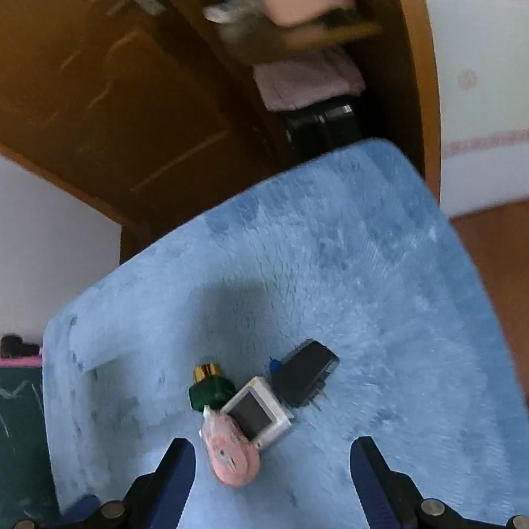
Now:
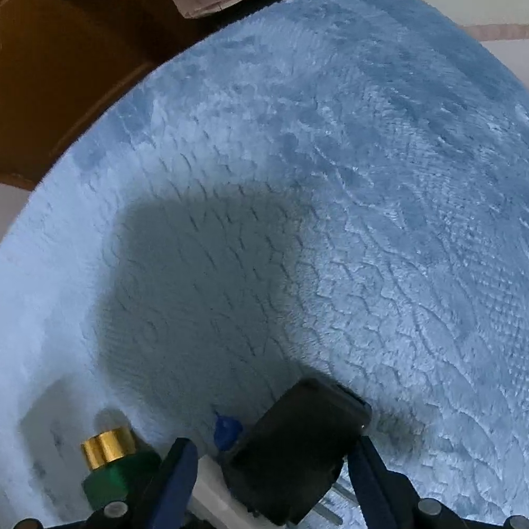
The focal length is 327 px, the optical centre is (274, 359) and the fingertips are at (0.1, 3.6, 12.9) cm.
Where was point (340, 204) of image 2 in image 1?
[338, 276]
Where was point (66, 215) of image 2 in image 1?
[199, 254]
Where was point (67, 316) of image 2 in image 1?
[179, 313]
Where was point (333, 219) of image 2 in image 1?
[334, 282]
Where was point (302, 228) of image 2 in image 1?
[321, 285]
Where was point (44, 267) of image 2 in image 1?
[169, 280]
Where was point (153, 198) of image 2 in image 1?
[256, 261]
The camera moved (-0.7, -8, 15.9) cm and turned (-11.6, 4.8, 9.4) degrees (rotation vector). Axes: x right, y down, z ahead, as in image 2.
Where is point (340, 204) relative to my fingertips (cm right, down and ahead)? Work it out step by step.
In image 1: (338, 276)
Lens distortion: large, but it has little effect on this depth
Without the rotation = (338, 276) rotated by (11.6, -4.8, -9.4) degrees = (293, 194)
Parallax in x = 293 − 340 = -47 px
Pixels from centre = 293 − 274 = 19 px
Depth = (focal length × move right − pixels from centre × move ahead) ÷ parallax = (327 × (-0.7) − 19 × 15.9) ÷ (-47) = (-228.9 − 302.1) ÷ (-47) = -531 ÷ (-47) = 11.3 cm
Right of the camera ≈ 2.5 cm
Down from the camera ≈ -5.9 cm
From the fingertips = (right, down, depth) − fingertips = (2.5, -5.9, 11.3) − (0.1, 3.6, 12.9) = (2.4, -9.5, -1.6) cm
Would the fingertips close on that exact spot? no
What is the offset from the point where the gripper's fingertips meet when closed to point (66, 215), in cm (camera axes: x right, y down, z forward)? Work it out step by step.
In image 1: (199, 254)
Lens distortion: too large to triangulate
Estimated depth ≈ 16.1 cm
Right of the camera ≈ -13.1 cm
Down from the camera ≈ -9.1 cm
From the fingertips = (right, down, depth) − fingertips = (-13.1, -9.1, 16.1) − (0.1, 3.6, 12.9) = (-13.2, -12.7, 3.2) cm
Would the fingertips close on that exact spot? no
